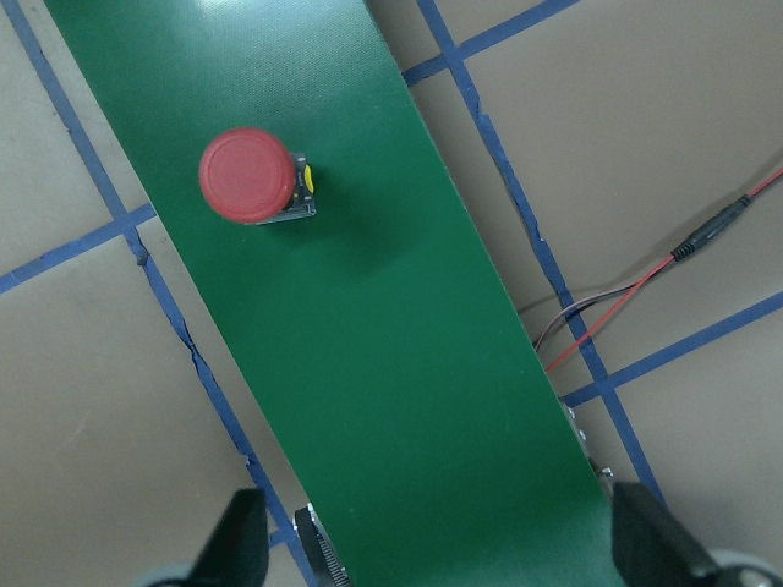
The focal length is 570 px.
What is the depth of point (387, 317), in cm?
30.7
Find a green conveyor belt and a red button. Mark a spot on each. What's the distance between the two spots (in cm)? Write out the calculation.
Green conveyor belt: pixel (365, 317), depth: about 30.7 cm
Red button: pixel (246, 170), depth: about 22.1 cm
Offset across the image: about 7.3 cm
Depth offset = 30.7 - 22.1 = 8.6 cm
Straight-line distance = sqrt(offset across the image^2 + depth offset^2) = sqrt(7.3^2 + 8.6^2) = 11.3 cm
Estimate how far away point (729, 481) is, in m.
0.384
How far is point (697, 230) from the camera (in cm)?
36.6
